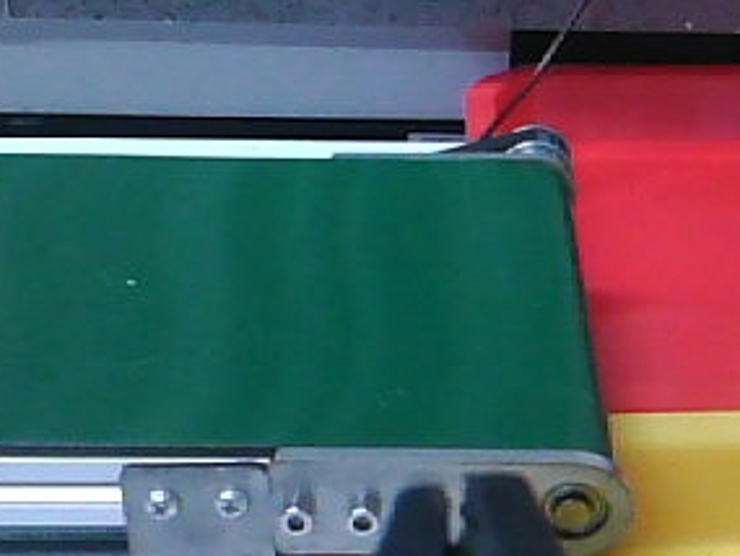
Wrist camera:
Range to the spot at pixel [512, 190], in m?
0.397 metres

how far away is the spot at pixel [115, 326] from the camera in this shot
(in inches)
13.3 inches

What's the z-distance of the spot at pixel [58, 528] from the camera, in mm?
304 millimetres

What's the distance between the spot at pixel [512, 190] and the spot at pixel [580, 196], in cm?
15.0 centimetres

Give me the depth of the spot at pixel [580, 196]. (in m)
0.541 metres

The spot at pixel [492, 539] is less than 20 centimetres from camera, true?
Yes

